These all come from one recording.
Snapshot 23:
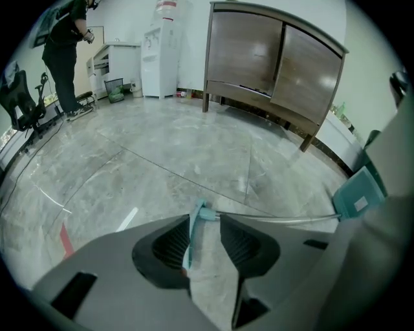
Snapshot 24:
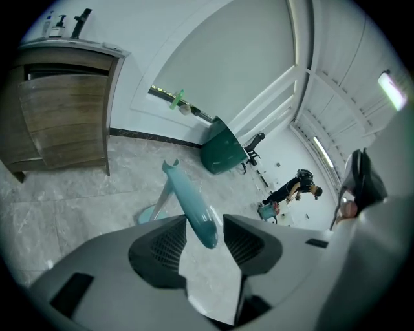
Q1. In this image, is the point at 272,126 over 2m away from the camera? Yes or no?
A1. Yes

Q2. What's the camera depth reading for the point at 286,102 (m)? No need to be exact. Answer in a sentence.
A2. The distance between the lens and the point at 286,102 is 1.89m.

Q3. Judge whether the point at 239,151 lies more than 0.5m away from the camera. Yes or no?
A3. Yes

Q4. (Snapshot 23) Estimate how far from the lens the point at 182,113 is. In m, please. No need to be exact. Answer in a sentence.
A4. The distance from the camera to the point at 182,113 is 0.56m.

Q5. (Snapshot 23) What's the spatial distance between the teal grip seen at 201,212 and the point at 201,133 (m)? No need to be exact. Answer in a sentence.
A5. The vector from the teal grip seen at 201,212 to the point at 201,133 has a length of 0.33m.

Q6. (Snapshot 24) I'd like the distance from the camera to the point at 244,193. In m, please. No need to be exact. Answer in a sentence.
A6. From where the picture was taken, the point at 244,193 is about 1.97m away.

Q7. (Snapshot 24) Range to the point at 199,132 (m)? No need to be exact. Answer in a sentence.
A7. The camera is separated from the point at 199,132 by 1.44m.

